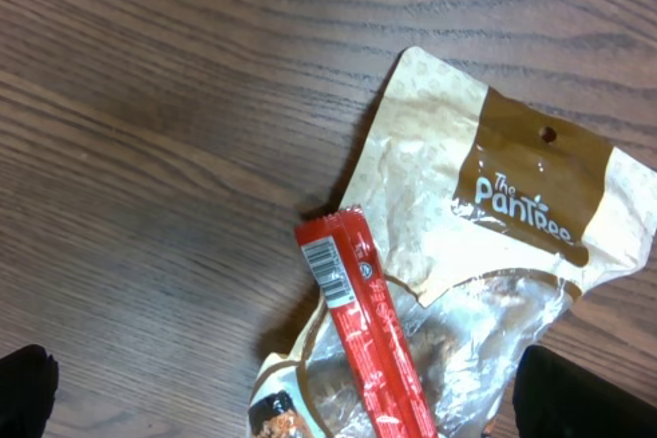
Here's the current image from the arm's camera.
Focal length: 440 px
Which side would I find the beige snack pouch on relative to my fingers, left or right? right
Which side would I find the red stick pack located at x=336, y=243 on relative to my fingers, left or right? right
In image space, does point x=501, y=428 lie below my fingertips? yes
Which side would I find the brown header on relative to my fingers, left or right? right
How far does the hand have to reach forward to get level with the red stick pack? approx. 11 centimetres
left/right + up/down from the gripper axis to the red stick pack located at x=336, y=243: 3 centimetres to the right and 3 centimetres down
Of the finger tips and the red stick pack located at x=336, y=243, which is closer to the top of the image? the red stick pack located at x=336, y=243
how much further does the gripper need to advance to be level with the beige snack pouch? approx. 10 centimetres
